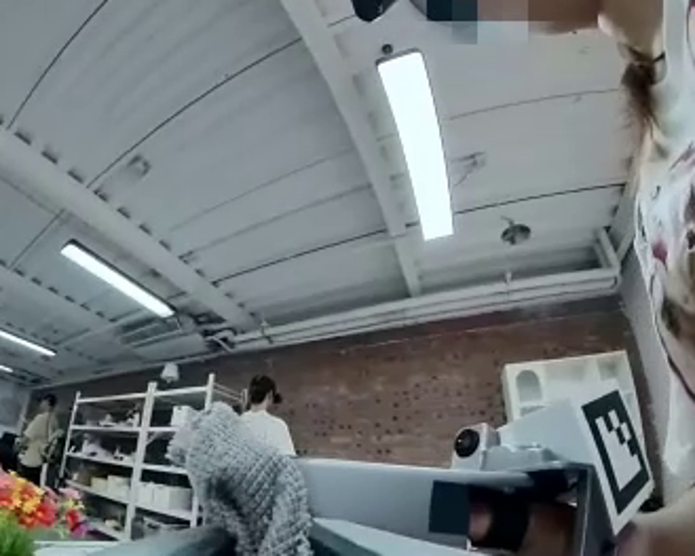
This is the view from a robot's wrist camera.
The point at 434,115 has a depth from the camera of 1.6 m.
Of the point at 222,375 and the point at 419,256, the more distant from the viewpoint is the point at 222,375.
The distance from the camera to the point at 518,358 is 2.9 m.
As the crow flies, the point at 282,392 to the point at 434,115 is 3.0 m.
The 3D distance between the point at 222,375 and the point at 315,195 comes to 2.7 m.
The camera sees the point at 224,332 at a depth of 3.6 m.
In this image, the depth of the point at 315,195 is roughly 2.5 m.
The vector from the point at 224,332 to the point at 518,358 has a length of 3.2 m.
